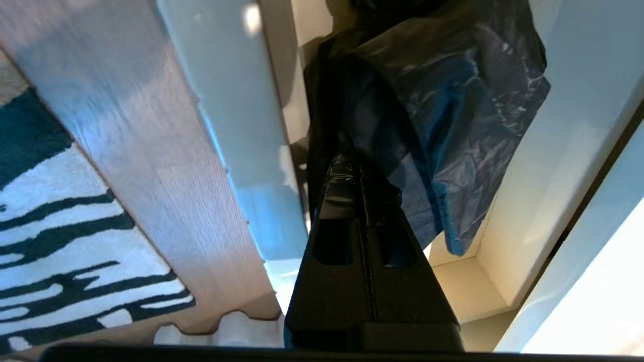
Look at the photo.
At what distance from the camera does the spot at pixel column 103, row 62 appear in cm?
43.5 cm
I'm trying to figure out if the spot at pixel column 163, row 255 or the spot at pixel column 192, row 117 is closer to the camera. Which?
The spot at pixel column 192, row 117
I need to know which is nearer the camera, the spot at pixel column 69, row 234 or the spot at pixel column 441, row 262.
The spot at pixel column 441, row 262
in the picture how much farther away the spot at pixel column 234, row 317 is than the spot at pixel column 164, row 57
Answer in cm.
42.7 cm
